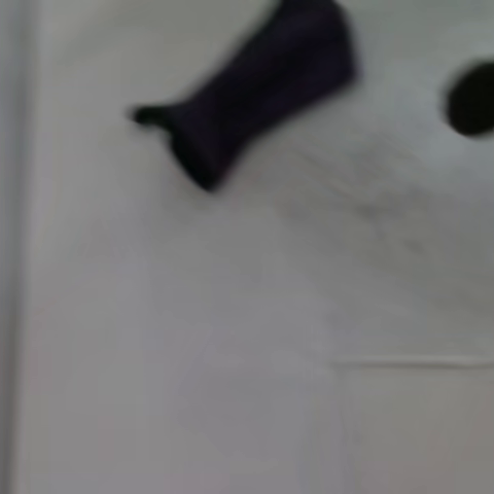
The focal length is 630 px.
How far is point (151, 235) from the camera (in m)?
0.357
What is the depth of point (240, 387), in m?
0.284
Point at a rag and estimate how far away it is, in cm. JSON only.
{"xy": [254, 87], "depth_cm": 33.2}
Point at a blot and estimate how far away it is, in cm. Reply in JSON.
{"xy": [482, 98], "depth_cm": 27.6}
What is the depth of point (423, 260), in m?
0.260
